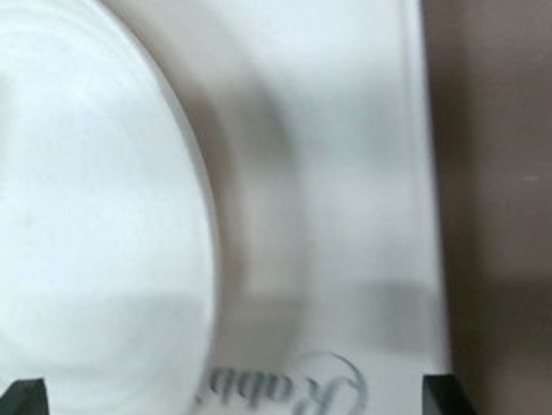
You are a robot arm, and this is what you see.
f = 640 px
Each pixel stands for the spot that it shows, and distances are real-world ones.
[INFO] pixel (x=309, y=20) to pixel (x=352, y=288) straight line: 3 inches.
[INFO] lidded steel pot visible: NO.
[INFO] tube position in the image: No tube in this image.
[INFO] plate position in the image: (x=61, y=271)
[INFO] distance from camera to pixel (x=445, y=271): 7 inches.
